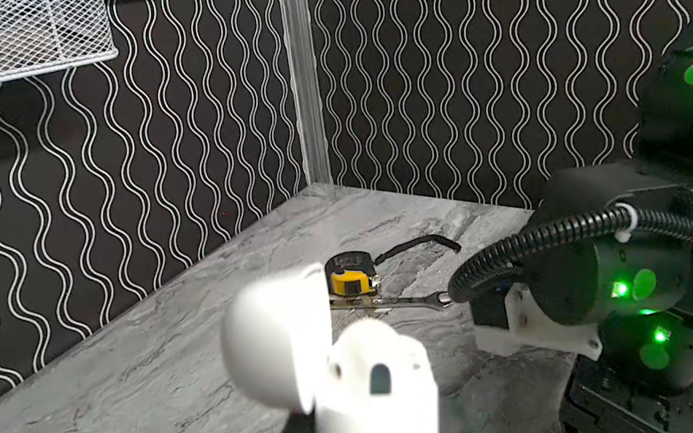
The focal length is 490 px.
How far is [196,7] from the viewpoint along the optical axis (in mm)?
766

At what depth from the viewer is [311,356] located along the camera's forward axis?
0.268 ft

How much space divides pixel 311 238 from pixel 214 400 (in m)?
0.323

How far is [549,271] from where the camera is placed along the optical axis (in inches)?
9.47

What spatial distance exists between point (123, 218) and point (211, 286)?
151mm

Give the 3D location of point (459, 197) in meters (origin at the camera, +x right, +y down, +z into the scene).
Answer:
(0.211, -0.036, 0.894)

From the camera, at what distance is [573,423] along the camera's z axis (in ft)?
1.027

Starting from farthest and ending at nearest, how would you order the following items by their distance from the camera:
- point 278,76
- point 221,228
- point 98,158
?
point 278,76 > point 221,228 > point 98,158

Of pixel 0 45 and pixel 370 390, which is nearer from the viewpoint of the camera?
pixel 370 390

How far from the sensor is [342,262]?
652mm

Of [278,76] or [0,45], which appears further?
[278,76]

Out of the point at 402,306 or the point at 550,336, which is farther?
the point at 402,306

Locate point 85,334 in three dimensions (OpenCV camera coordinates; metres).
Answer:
(-0.334, 0.138, 0.687)

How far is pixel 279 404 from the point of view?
83 millimetres

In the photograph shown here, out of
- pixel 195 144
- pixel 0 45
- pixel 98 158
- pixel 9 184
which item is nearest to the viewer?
pixel 0 45

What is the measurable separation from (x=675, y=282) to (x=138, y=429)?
474 millimetres

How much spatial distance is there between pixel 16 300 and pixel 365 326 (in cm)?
65.1

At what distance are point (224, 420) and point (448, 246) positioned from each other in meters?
0.369

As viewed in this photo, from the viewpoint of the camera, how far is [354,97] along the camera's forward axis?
3.088 feet

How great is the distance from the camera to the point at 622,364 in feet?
0.982

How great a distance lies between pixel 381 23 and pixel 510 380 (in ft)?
1.974

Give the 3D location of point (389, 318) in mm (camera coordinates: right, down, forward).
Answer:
(54, 110, 593)

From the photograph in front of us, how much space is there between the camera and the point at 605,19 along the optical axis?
0.628 metres
